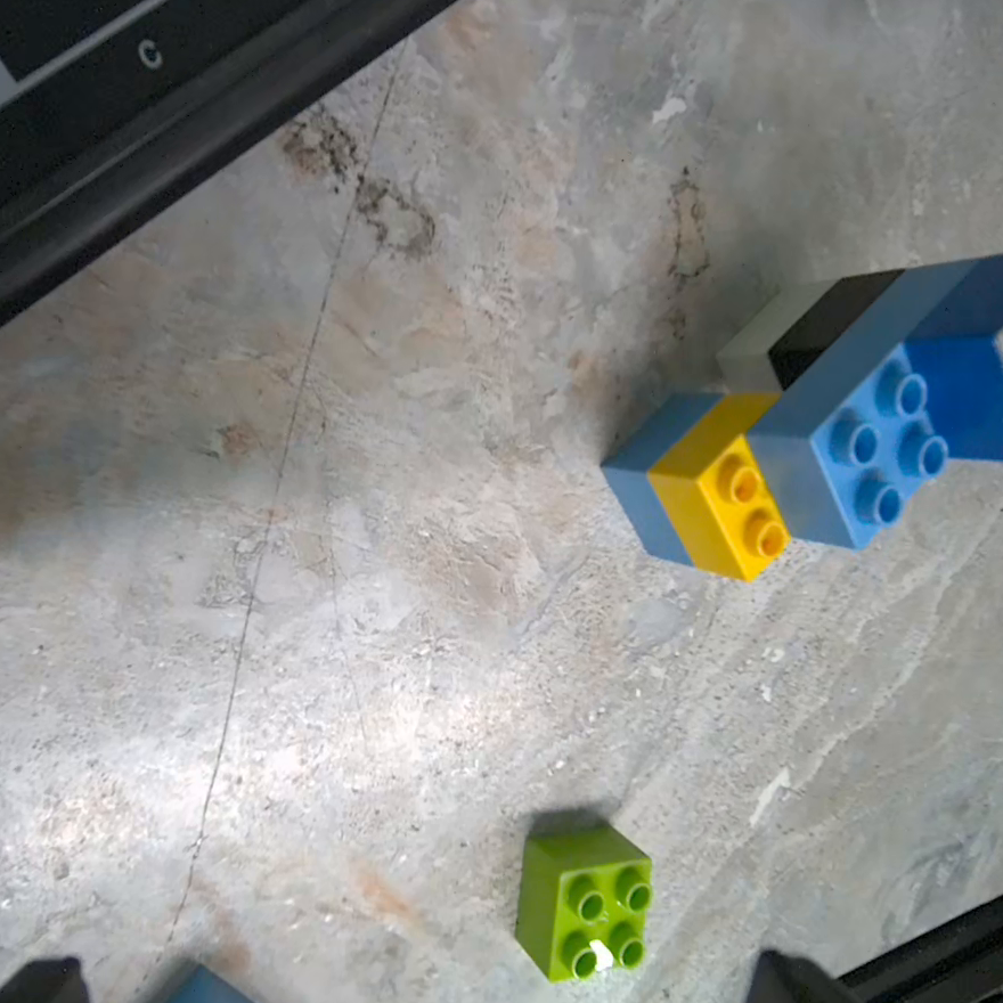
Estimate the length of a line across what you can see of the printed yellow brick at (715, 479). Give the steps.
Actual span: about 3.9 cm
Endpoints: (709, 412), (725, 575)
Apparent span = sqrt((725 - 709)^2 + (575 - 412)^2) = 164 px
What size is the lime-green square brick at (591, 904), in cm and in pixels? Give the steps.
Actual span: about 3.6 cm
Endpoints: (520, 904), (650, 904)
Apparent span = 650 - 520 = 130 px
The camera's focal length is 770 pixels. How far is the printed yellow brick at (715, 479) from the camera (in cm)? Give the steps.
Distance from the camera = focal length * actual span / apparent span = 770 * 3.9 / 164 = 18.3 cm
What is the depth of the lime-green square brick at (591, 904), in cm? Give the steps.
Distance from the camera = focal length * actual span / apparent span = 770 * 3.6 / 130 = 21.3 cm
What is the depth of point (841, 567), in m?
0.257
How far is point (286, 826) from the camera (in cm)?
19.6
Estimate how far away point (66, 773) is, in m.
0.174
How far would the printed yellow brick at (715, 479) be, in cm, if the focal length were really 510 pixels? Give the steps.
Distance from the camera = focal length * actual span / apparent span = 510 * 3.9 / 164 = 12.1 cm
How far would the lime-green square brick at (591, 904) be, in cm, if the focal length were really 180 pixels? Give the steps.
Distance from the camera = focal length * actual span / apparent span = 180 * 3.6 / 130 = 5.0 cm
